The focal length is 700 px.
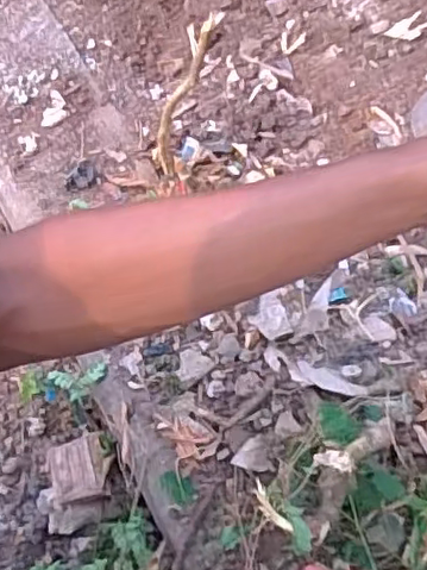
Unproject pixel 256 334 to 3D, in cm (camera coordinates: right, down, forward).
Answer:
(3.4, 4.0, 61.2)

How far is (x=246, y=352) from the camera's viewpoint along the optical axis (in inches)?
24.00

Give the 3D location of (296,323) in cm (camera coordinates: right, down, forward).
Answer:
(6.6, 2.9, 60.5)

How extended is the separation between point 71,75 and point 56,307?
18.52 inches

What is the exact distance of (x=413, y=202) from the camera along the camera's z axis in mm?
349

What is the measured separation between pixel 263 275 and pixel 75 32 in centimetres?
55.5

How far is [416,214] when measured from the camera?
0.355 metres

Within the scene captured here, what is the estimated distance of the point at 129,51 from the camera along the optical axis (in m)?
0.801

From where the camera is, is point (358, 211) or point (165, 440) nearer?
point (358, 211)

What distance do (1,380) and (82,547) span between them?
17.7 centimetres

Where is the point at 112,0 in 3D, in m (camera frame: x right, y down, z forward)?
(-0.124, -0.353, 0.828)

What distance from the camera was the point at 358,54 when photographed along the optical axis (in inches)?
31.55

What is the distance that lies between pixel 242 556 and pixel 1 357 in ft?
0.926

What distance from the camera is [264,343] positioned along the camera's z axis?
60.9 cm

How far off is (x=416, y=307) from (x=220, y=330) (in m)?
0.172

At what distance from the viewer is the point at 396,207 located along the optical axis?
13.76 inches

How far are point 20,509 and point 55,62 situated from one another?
47.4cm

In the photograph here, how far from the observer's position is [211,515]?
575 millimetres

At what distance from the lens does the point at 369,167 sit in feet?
1.131
